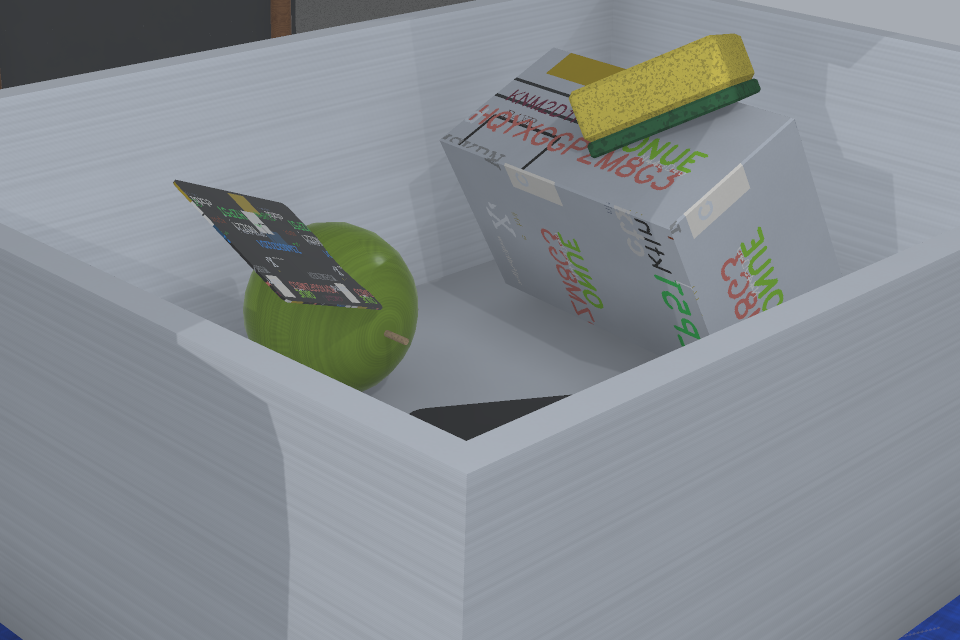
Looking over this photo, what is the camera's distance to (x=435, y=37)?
693 mm

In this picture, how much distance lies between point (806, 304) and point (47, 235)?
29.1cm

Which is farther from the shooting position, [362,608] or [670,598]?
[670,598]

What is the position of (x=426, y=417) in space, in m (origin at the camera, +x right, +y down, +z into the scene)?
(-0.019, 0.034, 0.590)

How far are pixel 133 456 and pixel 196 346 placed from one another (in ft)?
0.153

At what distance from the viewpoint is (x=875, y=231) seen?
2.306 ft

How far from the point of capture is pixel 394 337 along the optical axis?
0.593m

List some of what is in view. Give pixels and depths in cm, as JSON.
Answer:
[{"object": "sponge", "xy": [663, 92], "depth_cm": 60.6}, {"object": "card", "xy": [278, 248], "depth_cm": 54.7}]

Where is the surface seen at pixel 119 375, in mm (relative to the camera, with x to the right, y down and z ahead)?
(-86, 13, 401)

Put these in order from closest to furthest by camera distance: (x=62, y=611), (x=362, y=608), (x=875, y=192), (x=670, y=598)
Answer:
(x=362, y=608), (x=670, y=598), (x=62, y=611), (x=875, y=192)

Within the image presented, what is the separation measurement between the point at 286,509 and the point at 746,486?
11.0 centimetres

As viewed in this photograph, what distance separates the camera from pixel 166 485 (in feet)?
1.309

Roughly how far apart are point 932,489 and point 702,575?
0.111 m

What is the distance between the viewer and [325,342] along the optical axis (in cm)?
58.7

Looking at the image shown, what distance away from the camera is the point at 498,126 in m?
0.660

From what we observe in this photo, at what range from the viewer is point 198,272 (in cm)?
63.8

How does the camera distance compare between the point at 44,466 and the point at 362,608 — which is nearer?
the point at 362,608

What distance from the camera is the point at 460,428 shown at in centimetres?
58.3
